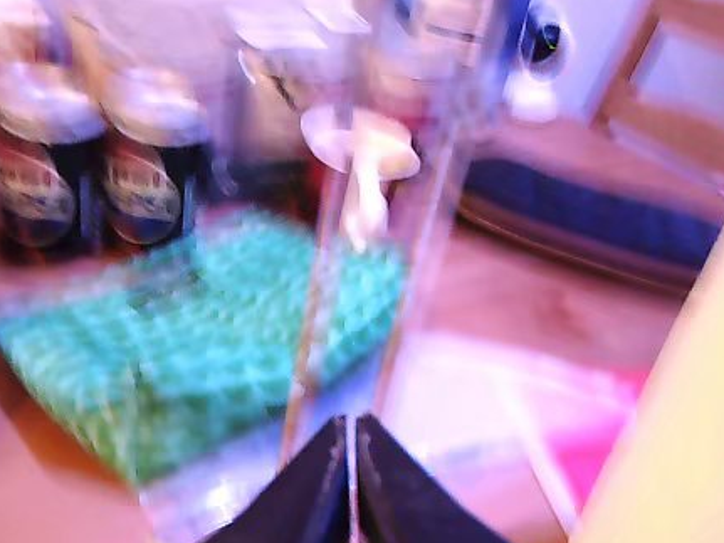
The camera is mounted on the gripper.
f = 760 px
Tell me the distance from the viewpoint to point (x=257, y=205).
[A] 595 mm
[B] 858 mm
A
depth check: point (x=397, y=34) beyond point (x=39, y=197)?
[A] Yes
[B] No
A
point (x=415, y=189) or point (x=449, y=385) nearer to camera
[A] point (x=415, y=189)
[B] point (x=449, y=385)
B
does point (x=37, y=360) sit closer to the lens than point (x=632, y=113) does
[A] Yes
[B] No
A
